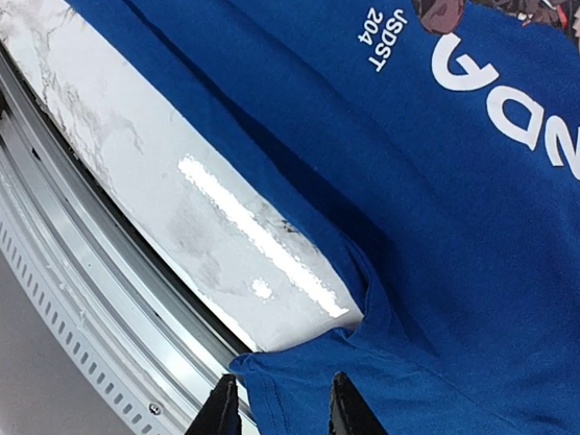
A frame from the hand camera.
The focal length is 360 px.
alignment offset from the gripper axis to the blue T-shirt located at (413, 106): Right: 5.7 cm, up: 6.6 cm
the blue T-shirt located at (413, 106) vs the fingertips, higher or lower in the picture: Higher
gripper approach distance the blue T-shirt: 8.3 cm
